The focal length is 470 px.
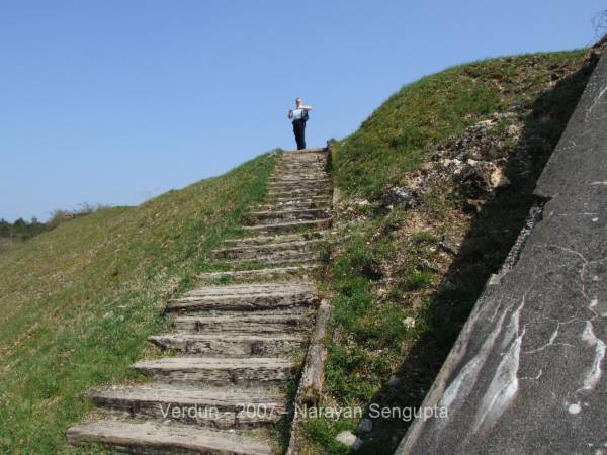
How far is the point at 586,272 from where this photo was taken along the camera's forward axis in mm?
3186

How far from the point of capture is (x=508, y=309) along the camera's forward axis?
3.27 m

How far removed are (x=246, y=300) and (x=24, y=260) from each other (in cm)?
1736

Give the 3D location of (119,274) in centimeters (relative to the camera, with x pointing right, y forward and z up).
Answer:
(-425, 1095, -109)

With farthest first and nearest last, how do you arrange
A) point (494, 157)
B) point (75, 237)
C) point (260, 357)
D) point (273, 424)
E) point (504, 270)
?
point (75, 237) > point (494, 157) > point (260, 357) > point (273, 424) > point (504, 270)

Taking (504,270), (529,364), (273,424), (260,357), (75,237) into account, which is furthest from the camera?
(75,237)

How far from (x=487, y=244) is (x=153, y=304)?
5.18 metres

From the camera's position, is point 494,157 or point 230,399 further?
point 494,157

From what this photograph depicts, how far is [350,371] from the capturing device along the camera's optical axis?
195 inches

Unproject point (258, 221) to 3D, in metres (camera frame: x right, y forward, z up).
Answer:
(-1.02, 10.70, 0.13)

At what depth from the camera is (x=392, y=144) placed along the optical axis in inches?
465

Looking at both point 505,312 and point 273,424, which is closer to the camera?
point 505,312

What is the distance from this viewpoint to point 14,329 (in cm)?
1032

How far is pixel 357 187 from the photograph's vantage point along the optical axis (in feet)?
34.7

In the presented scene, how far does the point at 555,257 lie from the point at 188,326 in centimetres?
493

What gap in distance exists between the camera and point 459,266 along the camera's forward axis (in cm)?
582

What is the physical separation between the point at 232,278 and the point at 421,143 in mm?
5785

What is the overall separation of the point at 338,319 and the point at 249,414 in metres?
1.56

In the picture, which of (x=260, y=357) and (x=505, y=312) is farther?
(x=260, y=357)

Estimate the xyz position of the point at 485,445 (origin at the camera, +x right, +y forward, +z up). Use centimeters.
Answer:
(97, 252, -116)

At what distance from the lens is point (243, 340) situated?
19.8 ft

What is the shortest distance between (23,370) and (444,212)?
663 cm

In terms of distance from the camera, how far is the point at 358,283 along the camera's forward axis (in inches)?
249
